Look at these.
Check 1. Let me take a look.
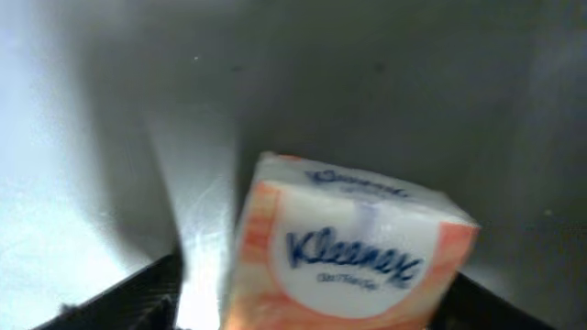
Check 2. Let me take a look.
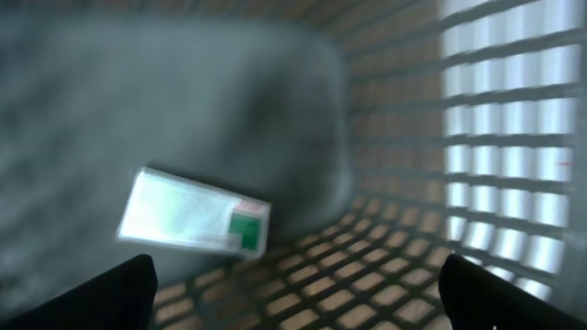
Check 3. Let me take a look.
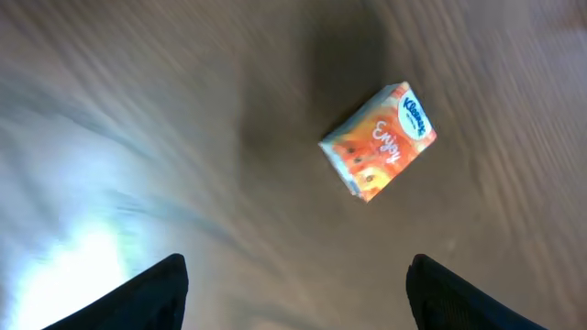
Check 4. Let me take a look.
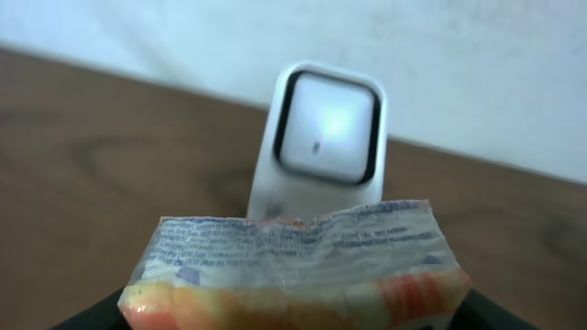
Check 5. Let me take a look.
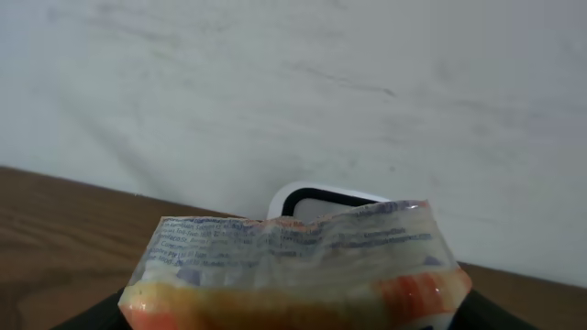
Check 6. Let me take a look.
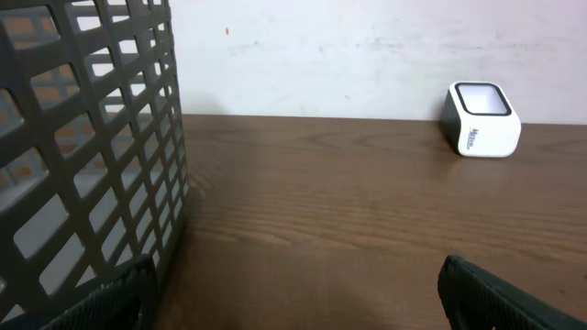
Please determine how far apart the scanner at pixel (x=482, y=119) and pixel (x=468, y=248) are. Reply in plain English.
About 0.228 meters, straight-line.
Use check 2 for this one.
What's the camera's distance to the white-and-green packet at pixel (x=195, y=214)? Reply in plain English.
Estimated at 0.260 meters.
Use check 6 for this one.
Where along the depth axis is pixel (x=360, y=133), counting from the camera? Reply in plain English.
0.550 meters or so.
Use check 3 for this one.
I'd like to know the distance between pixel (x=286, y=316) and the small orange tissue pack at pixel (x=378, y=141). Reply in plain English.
Around 0.151 meters, point to point.
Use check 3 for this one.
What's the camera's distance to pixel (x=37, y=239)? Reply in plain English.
Its depth is about 0.175 meters.
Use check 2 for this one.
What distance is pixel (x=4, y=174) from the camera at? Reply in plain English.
0.205 meters from the camera.
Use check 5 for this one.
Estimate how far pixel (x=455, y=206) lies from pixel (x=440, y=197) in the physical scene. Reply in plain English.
I get 0.016 meters.
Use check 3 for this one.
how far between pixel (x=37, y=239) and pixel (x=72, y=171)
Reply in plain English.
I'd say 0.045 meters.
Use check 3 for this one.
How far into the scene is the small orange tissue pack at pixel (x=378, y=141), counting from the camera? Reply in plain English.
The small orange tissue pack at pixel (x=378, y=141) sits about 0.198 meters away.
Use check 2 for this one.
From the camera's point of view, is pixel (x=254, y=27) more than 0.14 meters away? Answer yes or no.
yes
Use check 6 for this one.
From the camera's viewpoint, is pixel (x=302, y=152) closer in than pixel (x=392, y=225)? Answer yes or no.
no
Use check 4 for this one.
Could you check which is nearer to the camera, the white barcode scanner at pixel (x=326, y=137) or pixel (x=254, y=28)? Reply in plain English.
Should be the white barcode scanner at pixel (x=326, y=137).
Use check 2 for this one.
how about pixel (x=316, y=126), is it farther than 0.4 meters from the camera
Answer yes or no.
no
